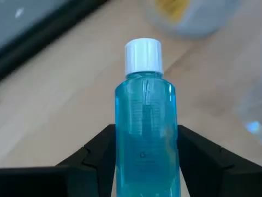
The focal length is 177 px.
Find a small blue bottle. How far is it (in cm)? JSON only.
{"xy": [144, 117], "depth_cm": 8.7}
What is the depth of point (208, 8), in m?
0.17
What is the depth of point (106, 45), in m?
0.20
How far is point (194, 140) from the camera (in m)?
0.08
